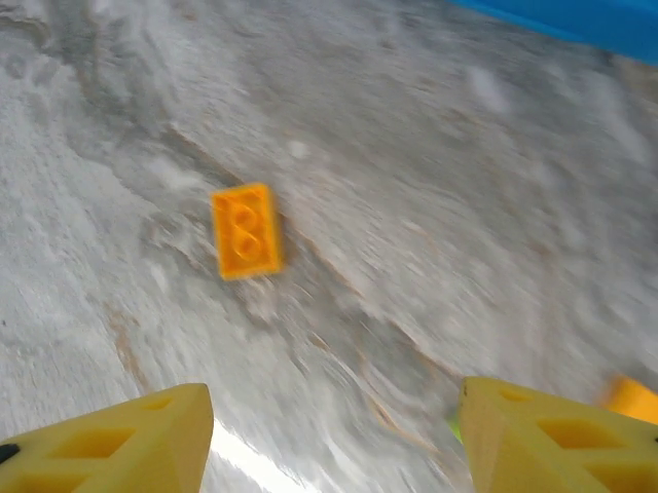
how far point <344, 144> from point <253, 429>
(Unit: metres) A rough figure will do.
0.17m
Give an estimate of the distance between point <380, 312> and point <166, 225>. (Unit: metres) A rough figure will do.
0.14m
Checking: how far is point <344, 144> from my camera right now, in metres? A rough figure will do.
0.24m
Looking at this photo, what's the depth of point <253, 429>, in metres? A rough figure will do.
0.23m
Next, the distance between point <400, 135> and point <418, 277>. (Unit: metres) A rough figure will do.
0.08m
Say the depth of point <380, 312>. (Unit: metres) A rough figure will do.
0.23m
Which is nearest the camera out of point <418, 277> and point <2, 252>?
point <418, 277>
So how far away from us is point <400, 135> in this picture, in metres? A rough figure will do.
0.23m
